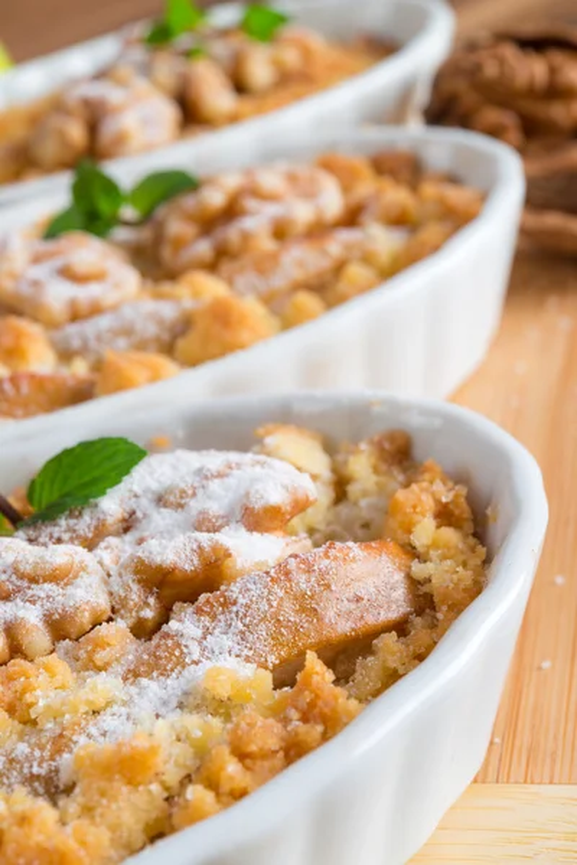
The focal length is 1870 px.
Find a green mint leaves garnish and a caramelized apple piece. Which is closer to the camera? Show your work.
Green mint leaves garnish: at (113, 201), depth ≈ 45.9 cm
Caramelized apple piece: at (290, 613), depth ≈ 30.5 cm
Depths: 30.5 < 45.9
Closer to the camera: caramelized apple piece
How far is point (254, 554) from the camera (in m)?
0.32
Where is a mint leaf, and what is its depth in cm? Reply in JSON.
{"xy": [81, 475], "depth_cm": 33.4}
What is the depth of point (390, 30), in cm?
59.6
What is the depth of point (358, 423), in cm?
35.3
